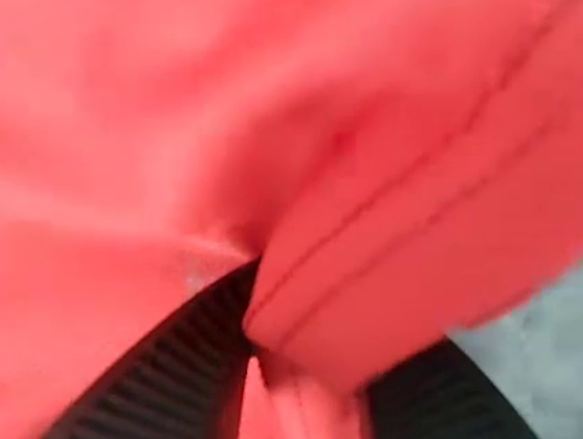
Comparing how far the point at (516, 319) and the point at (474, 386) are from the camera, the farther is the point at (516, 319).
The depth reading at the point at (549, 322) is 12.6 cm.
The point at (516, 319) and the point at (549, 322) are 0.7 cm apart.
